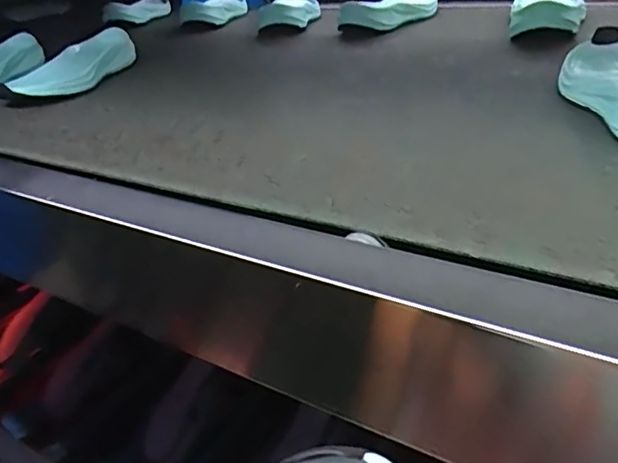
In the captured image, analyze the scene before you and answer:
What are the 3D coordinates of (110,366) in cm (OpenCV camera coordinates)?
(-31.1, 21.2, 88.3)

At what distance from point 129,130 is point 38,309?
637mm

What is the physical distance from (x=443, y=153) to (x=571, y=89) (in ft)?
0.572

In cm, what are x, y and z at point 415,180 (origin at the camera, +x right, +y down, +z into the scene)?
(6.9, -3.3, 37.3)

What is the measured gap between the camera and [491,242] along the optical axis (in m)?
0.309

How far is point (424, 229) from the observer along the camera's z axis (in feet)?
1.074

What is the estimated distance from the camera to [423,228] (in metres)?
0.329

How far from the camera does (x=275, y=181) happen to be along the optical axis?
406mm

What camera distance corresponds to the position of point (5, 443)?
755 millimetres

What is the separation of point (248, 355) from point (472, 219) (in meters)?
0.344

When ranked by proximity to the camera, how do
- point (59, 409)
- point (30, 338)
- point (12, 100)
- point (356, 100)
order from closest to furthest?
point (356, 100), point (12, 100), point (59, 409), point (30, 338)

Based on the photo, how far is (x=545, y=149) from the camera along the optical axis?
15.95 inches

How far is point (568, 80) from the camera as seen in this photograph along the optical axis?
501mm

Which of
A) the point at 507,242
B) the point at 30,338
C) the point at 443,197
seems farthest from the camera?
the point at 30,338

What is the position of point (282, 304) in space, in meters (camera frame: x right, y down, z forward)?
(-0.027, 0.074, 0.578)

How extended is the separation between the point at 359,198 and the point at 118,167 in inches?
8.22

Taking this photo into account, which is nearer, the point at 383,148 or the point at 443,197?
the point at 443,197

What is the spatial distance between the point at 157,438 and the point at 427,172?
0.615 meters

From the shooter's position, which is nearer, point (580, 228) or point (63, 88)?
point (580, 228)

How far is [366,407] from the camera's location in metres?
0.533

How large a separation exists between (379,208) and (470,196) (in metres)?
0.054

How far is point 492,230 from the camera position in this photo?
0.317m

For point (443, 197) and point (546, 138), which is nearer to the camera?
point (443, 197)
